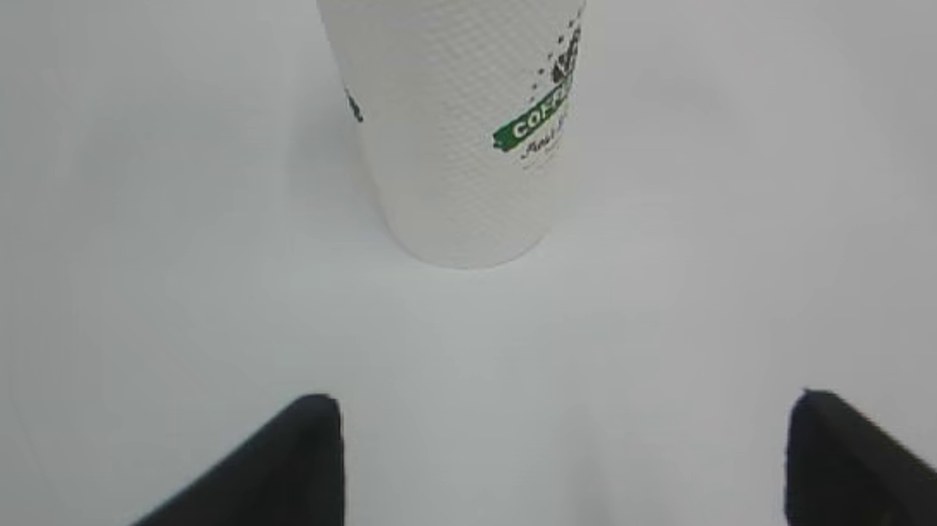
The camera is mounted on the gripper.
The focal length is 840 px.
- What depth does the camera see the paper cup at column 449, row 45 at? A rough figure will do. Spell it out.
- eight inches
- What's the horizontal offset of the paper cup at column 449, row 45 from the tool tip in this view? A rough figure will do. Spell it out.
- one inch to the left
